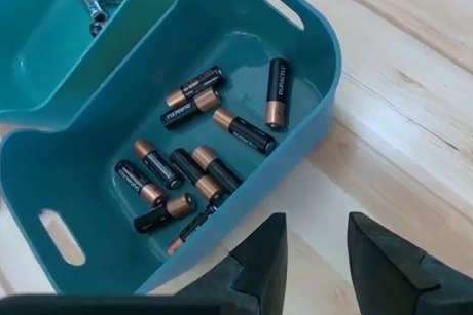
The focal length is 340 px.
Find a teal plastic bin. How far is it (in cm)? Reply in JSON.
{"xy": [222, 29], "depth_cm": 26.2}
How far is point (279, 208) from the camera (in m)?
0.238
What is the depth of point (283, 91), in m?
0.238
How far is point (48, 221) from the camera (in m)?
0.296
